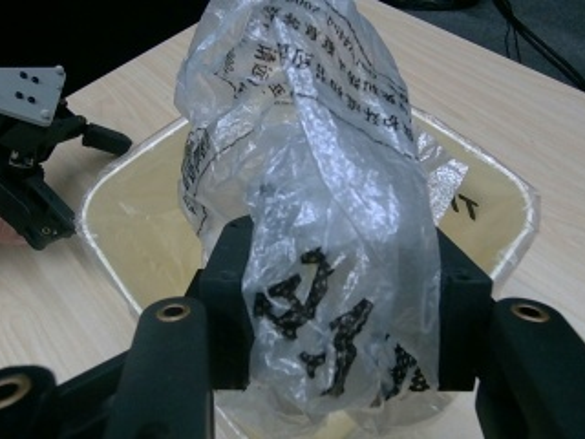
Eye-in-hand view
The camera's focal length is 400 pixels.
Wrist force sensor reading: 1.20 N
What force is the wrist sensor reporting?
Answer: 1.20 N
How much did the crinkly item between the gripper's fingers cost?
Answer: Can't tell from the photo
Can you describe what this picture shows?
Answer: A black gripper holds a crumpled clear plastic bag with black printing above a plastic-lined container on a light wooden table, with part of another robotic device at the left.
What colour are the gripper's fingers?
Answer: Black
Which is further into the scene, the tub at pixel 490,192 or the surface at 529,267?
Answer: the surface at 529,267
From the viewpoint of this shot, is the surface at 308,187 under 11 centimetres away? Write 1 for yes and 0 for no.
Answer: 1
